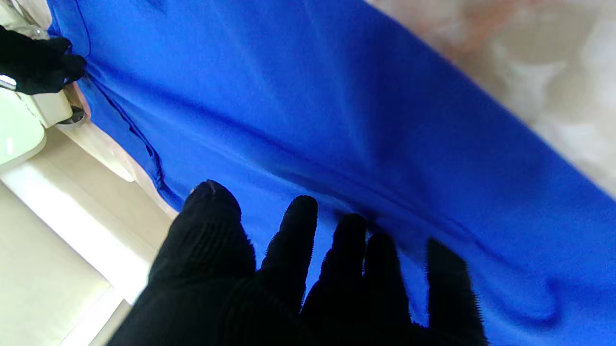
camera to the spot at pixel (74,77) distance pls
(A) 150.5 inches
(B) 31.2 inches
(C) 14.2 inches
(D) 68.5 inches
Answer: C
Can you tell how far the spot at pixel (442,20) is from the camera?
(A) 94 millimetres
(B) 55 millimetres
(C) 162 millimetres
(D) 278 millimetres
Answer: A
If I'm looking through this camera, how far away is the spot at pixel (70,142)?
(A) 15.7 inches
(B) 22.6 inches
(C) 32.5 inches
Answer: B
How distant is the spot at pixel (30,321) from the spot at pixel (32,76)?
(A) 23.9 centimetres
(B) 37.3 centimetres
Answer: B
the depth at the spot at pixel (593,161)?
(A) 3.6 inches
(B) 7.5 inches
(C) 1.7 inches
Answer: A
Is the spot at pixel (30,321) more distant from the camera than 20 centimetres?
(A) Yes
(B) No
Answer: A
